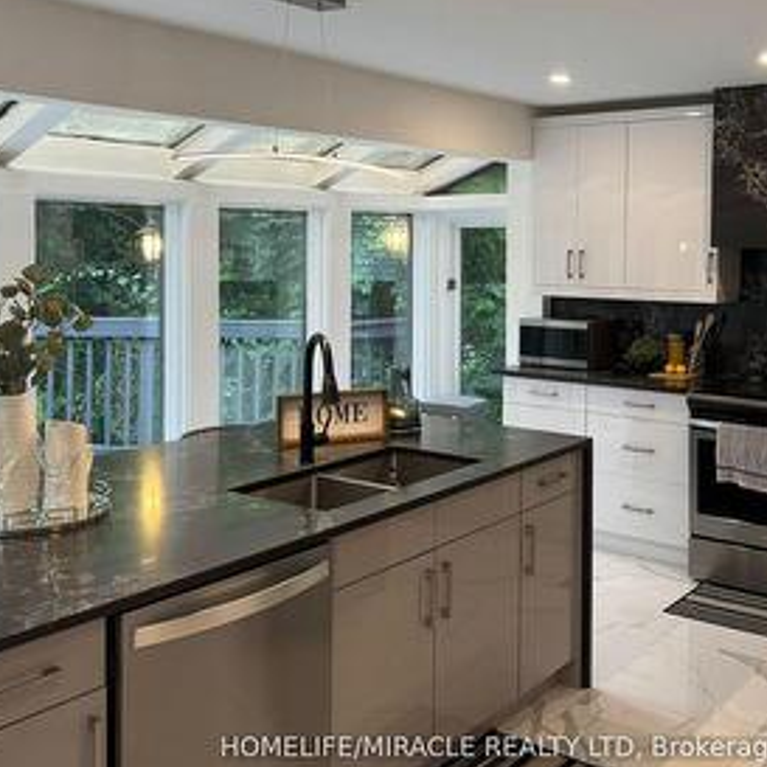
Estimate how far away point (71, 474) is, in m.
2.383
